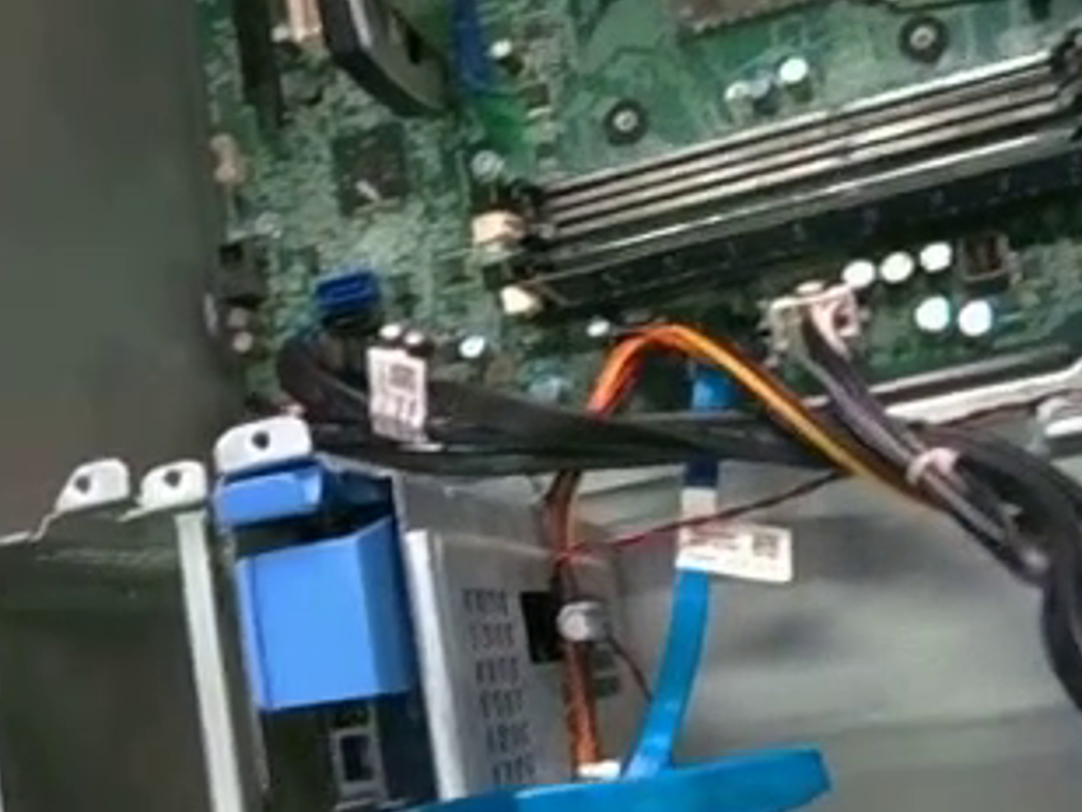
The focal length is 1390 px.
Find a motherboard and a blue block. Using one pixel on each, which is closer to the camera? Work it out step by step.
Motherboard: pixel (611, 26), depth ≈ 36.6 cm
Blue block: pixel (320, 603), depth ≈ 23.1 cm
Compare the depths: 23.1 < 36.6
Closer: blue block
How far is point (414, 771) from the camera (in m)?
0.24
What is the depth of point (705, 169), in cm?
35.1
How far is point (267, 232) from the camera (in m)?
0.40
